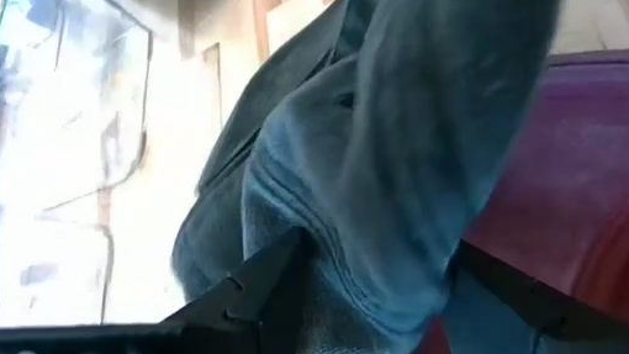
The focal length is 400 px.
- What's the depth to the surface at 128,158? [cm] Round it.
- The surface at 128,158 sits 32 centimetres from the camera.
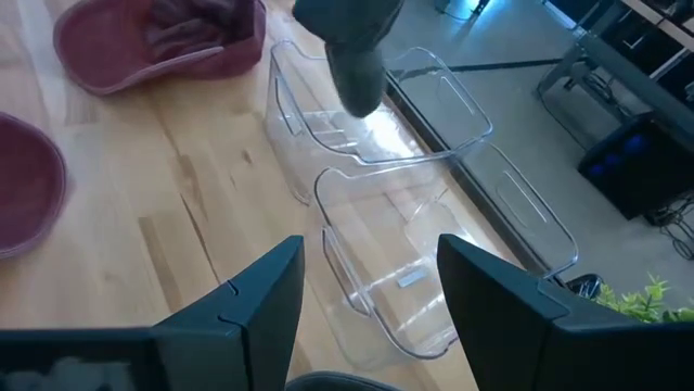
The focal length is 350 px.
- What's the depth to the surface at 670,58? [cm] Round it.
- The surface at 670,58 sits 226 centimetres from the camera.
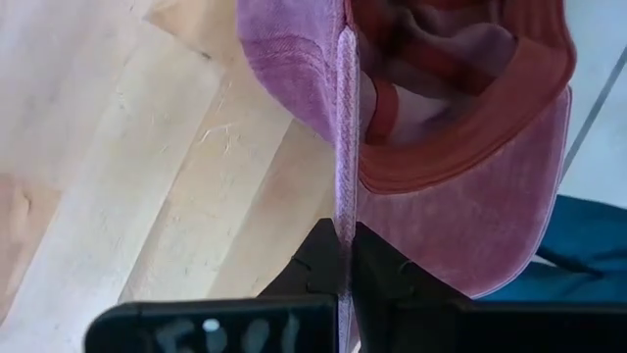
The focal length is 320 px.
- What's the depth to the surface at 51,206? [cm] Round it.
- The surface at 51,206 sits 15 centimetres from the camera.
